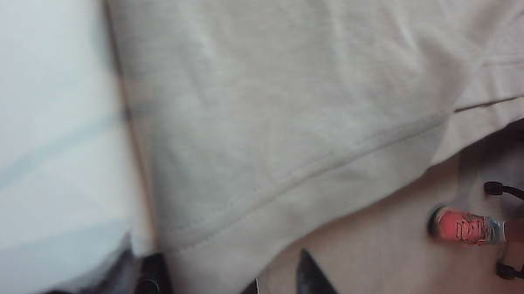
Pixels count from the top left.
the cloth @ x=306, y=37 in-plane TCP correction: 2.8cm right and 3.1cm up
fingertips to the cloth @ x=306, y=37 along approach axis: 7.4cm
